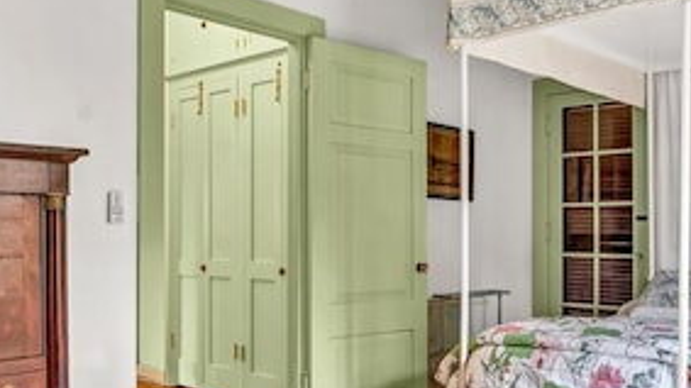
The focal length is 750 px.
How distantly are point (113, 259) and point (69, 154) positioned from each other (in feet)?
3.21

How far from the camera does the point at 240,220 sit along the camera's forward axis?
4976 mm

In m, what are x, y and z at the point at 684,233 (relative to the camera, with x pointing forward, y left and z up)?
(2.65, -1.25, -0.14)

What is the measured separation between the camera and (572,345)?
3005 millimetres

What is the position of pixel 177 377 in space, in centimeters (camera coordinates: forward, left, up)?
(540, 117, -129)

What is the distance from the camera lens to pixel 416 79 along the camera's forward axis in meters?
4.43

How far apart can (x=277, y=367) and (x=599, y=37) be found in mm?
2677

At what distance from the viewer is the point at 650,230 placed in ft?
15.6

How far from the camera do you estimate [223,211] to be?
5.13 meters

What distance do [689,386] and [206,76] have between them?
381cm

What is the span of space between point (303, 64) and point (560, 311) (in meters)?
2.77

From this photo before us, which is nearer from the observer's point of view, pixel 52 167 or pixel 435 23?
pixel 52 167

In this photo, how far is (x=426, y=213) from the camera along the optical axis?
4574 millimetres

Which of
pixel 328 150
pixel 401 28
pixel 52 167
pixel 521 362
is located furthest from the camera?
pixel 401 28

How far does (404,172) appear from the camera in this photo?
4339mm

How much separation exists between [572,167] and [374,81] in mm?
1984

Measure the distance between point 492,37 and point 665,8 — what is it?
0.77 metres

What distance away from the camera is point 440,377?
3.52 m

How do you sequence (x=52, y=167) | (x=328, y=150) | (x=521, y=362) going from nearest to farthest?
1. (x=52, y=167)
2. (x=521, y=362)
3. (x=328, y=150)

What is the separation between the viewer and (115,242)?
137 inches

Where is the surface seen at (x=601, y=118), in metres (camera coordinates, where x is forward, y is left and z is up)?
(5.28, -1.85, 0.54)

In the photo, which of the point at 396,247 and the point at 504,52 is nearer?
the point at 504,52
